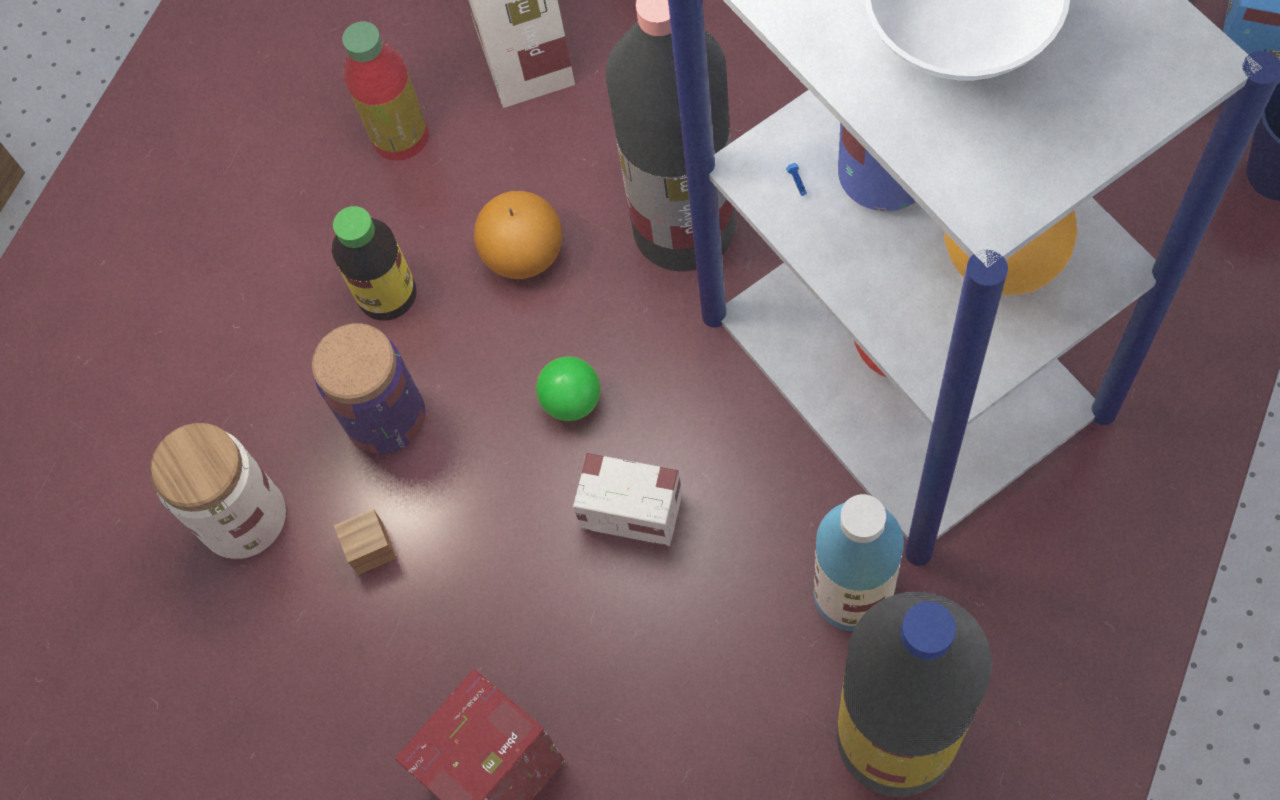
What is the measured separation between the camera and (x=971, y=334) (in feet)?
2.93

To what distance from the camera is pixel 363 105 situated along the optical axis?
1.38 metres

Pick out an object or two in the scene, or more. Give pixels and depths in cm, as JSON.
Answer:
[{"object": "jar", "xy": [217, 490], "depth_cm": 121.4}, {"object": "bottle", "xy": [383, 94], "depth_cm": 136.7}]

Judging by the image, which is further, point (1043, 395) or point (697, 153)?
point (1043, 395)

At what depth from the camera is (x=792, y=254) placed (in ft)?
3.67

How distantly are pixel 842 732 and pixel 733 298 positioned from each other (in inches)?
15.28

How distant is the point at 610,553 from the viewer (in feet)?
4.27

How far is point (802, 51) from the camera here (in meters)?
0.90

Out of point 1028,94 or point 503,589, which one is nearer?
point 1028,94

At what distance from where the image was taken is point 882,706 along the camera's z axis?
996mm

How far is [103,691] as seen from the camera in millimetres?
1292

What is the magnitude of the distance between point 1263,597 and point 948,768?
1.02 meters

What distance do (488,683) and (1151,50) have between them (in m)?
0.60

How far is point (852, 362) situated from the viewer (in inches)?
52.79

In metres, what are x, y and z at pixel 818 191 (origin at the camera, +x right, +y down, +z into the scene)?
(0.123, -0.143, 1.136)

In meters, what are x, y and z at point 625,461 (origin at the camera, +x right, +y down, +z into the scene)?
(-0.011, 0.047, 1.273)

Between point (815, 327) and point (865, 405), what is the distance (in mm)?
80

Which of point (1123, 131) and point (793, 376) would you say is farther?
point (793, 376)
